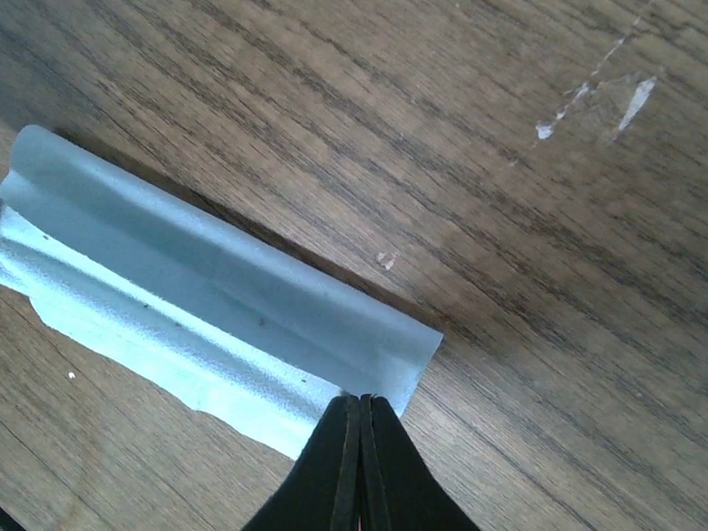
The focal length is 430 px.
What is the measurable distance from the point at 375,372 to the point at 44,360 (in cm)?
12.8

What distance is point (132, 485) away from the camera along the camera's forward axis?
16.2cm

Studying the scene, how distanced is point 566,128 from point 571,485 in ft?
0.298

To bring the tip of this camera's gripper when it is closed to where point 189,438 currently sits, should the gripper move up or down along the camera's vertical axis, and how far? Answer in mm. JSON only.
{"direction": "down", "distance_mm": 25}

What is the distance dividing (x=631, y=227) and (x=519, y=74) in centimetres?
4.2

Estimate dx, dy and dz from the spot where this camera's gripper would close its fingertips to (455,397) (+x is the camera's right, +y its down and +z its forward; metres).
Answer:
(0.026, 0.001, 0.021)

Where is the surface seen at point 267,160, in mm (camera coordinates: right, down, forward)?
(-23, -28, 116)

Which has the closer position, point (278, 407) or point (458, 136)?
point (458, 136)

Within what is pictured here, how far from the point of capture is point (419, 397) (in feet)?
0.392

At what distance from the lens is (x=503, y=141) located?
0.098 metres

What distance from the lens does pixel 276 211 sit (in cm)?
11.9

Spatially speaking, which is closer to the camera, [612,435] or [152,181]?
[612,435]

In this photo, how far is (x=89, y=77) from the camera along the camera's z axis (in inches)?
4.94

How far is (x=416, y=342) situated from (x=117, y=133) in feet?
0.348

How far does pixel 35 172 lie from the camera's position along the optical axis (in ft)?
0.430

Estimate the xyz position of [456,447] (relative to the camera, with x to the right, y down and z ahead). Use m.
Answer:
(0.029, 0.051, 0.120)

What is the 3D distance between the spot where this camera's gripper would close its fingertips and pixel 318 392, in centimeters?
3.0

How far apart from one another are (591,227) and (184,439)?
14.2 centimetres

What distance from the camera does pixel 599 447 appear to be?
4.28 inches

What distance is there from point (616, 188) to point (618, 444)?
0.064m

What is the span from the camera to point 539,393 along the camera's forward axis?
11.0 centimetres

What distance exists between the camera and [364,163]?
10.9 centimetres

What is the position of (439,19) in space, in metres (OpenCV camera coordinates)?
(0.020, -0.055, 0.096)

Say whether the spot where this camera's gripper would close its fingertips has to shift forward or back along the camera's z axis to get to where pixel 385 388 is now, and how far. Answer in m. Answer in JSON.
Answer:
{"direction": "forward", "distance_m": 0.023}
